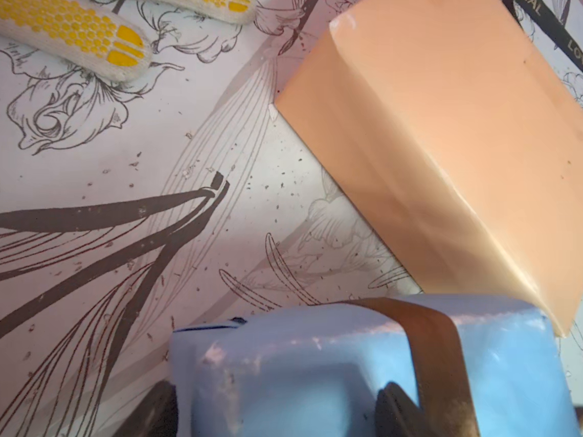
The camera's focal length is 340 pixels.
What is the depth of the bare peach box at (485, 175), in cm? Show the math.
Actual size ≈ 16.6 cm
Edge pixels: (351, 7), (581, 296)
Apparent size = √((581 - 351)² + (296 - 7)²) = 369 px
Distance = focal length · actual size / apparent size = 340 · 16.6 / 369 = 15.3 cm
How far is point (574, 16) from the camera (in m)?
0.368
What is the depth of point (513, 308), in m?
0.127
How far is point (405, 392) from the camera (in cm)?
9.1
